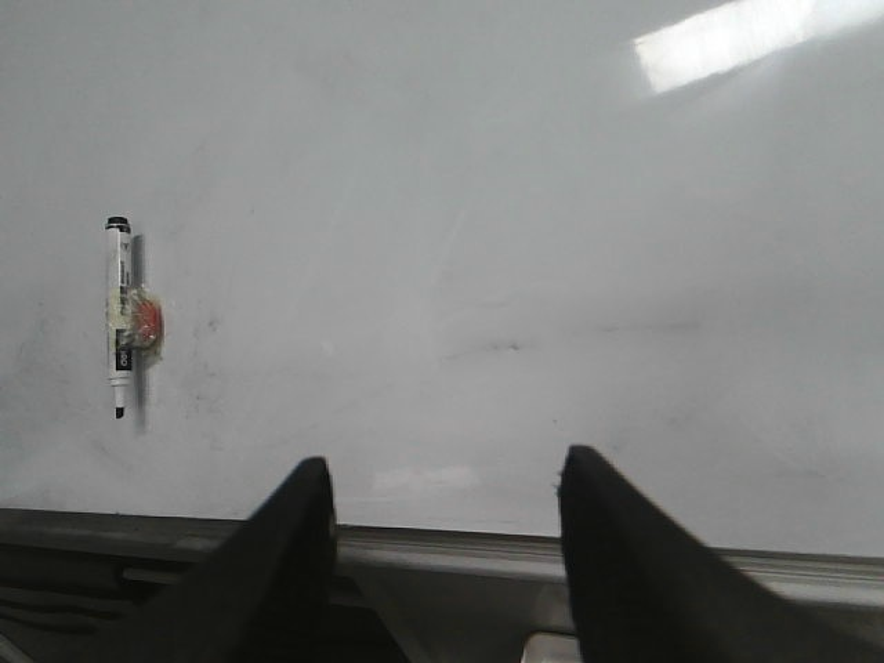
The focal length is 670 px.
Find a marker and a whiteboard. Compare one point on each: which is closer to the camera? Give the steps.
Marker: at (118, 228), depth ~ 47.8 cm
Whiteboard: at (456, 249), depth ~ 35.4 cm
Comparison: 35.4 < 47.8
Answer: whiteboard
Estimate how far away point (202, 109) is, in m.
0.464
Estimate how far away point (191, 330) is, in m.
0.454
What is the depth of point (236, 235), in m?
0.438
